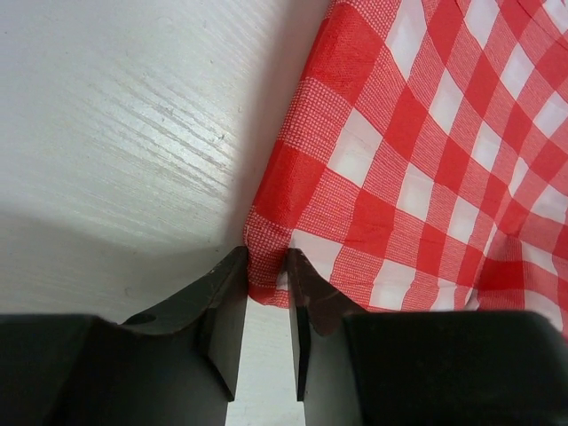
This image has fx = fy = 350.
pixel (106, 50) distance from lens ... 110 millimetres
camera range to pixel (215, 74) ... 132 millimetres
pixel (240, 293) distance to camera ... 115 millimetres
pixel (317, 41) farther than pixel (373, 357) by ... 118 millimetres
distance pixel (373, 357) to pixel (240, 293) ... 88 millimetres
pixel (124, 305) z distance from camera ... 127 millimetres
